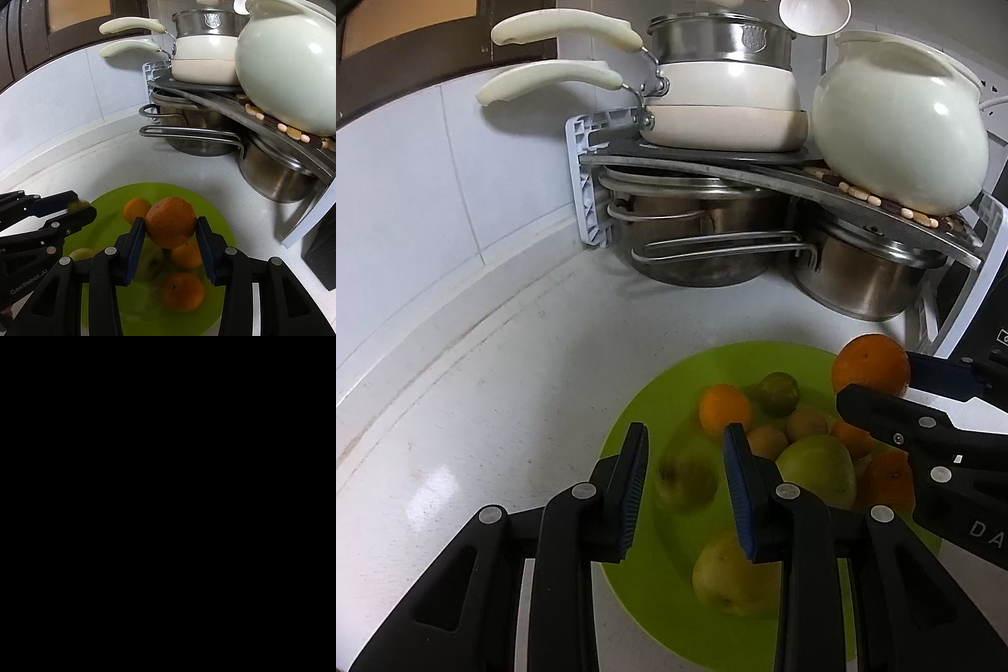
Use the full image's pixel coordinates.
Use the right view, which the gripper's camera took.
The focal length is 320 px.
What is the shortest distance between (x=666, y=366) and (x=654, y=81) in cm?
25.7

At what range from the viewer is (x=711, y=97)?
204 millimetres

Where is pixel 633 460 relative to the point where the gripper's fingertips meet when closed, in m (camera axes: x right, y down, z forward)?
(-0.017, -0.003, -0.038)

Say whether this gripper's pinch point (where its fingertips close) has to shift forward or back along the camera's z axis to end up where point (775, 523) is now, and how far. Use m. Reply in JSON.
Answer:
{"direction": "back", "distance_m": 0.063}

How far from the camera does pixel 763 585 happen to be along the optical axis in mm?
93

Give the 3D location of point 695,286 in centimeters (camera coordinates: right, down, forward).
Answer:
(2.3, -5.0, 31.4)

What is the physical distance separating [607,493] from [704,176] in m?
0.24

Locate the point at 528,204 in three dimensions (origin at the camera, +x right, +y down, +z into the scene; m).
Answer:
(-0.157, -0.145, 0.301)

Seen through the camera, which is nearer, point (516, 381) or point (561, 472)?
point (561, 472)

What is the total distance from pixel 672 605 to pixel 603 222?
0.37m

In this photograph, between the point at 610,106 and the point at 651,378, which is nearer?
the point at 651,378

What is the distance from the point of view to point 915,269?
9.03 inches

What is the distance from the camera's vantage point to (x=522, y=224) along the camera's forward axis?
305 millimetres

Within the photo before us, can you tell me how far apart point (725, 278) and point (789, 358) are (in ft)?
0.39

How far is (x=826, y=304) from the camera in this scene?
0.949 feet

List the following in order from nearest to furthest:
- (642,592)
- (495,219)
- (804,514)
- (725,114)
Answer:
(804,514), (642,592), (725,114), (495,219)

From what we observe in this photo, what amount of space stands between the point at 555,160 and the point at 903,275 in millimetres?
378

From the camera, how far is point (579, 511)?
6.5cm

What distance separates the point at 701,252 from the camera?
23.8 centimetres

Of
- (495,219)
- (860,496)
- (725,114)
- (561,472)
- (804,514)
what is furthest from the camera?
(495,219)

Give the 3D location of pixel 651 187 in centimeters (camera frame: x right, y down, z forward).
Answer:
(-1.8, -12.1, 24.0)

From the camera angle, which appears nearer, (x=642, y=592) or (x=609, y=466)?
(x=609, y=466)

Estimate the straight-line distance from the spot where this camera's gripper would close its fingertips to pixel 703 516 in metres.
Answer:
0.07

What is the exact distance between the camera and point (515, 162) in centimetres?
26.1

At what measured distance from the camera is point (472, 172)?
0.743 feet

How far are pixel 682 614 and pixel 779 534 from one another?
9.8 cm

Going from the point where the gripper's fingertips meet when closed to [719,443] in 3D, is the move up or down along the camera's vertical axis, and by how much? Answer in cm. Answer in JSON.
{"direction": "down", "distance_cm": 2.5}
